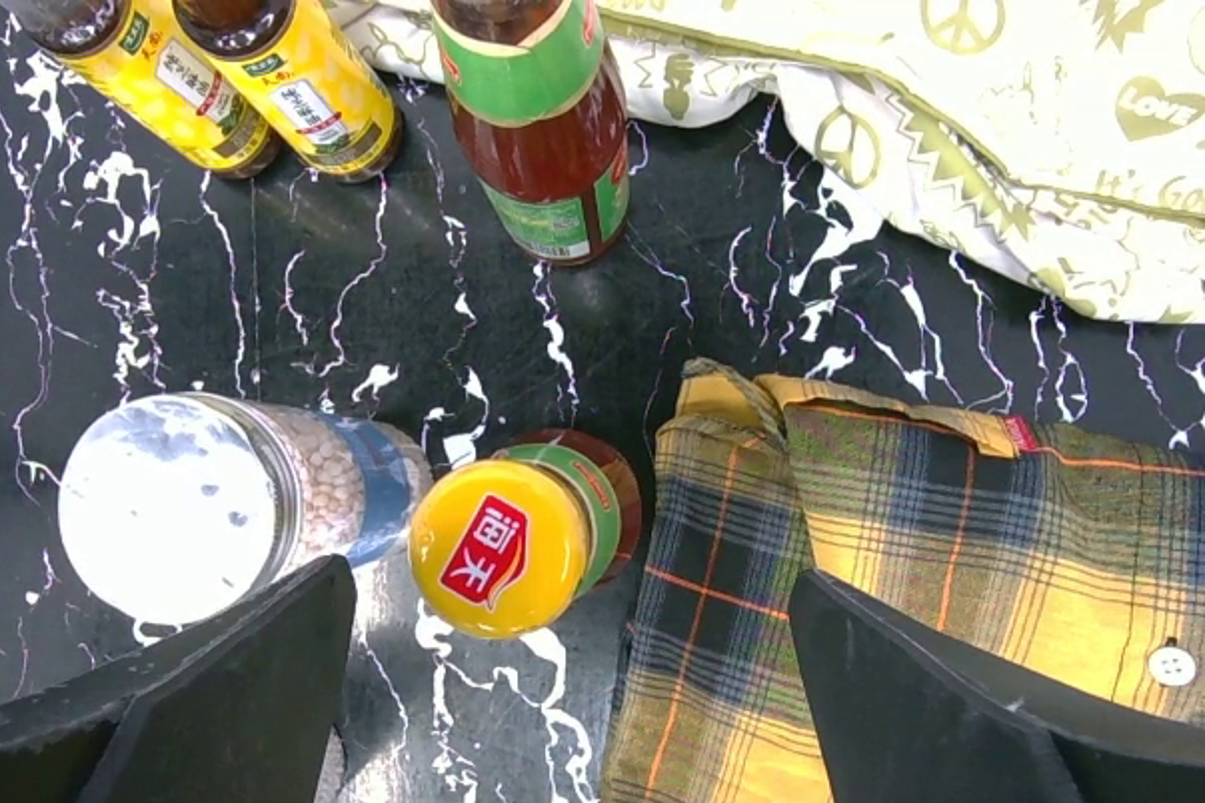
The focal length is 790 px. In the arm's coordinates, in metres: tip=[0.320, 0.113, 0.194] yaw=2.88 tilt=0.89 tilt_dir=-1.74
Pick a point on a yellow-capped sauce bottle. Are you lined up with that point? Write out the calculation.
Yellow-capped sauce bottle: at (282, 50)
Going straight down, the gripper lands at: (564, 589)
Offset right in the image ≈ -0.095 m
Offset up in the image ≈ 0.156 m
Image right, in the arm's axes = (cos(yaw), sin(yaw)) = (cos(2.88), sin(2.88)) = (-0.966, 0.259)
Image up, in the arm's axes = (-sin(yaw), cos(yaw)) = (-0.259, -0.966)
Move = offset right × image right + offset up × image up = -0.095 × (-0.966, 0.259) + 0.156 × (-0.259, -0.966) = (0.051, -0.175) m
New position = tip + move = (0.320, 0.113) + (0.051, -0.175) = (0.371, -0.062) m
Distance to move = √(0.051² + (-0.175)²) = 0.182 m
Lined up (within 0.02 m)? 0.182 ≥ 0.02, so no
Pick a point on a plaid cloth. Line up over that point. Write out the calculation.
Plaid cloth: at (1048, 544)
Going straight down, the gripper lands at: (564, 589)
Offset right in the image ≈ 0.150 m
Offset up in the image ≈ 0.001 m
Image right, in the arm's axes = (cos(yaw), sin(yaw)) = (cos(2.88), sin(2.88)) = (-0.966, 0.259)
Image up, in the arm's axes = (-sin(yaw), cos(yaw)) = (-0.259, -0.966)
Move = offset right × image right + offset up × image up = 0.150 × (-0.966, 0.259) + 0.001 × (-0.259, -0.966) = (-0.145, 0.038) m
New position = tip + move = (0.320, 0.113) + (-0.145, 0.038) = (0.175, 0.151) m
Distance to move = √((-0.145)² + 0.038²) = 0.150 m
Lined up already (within 0.02 m)? 0.150 ≥ 0.02, so no
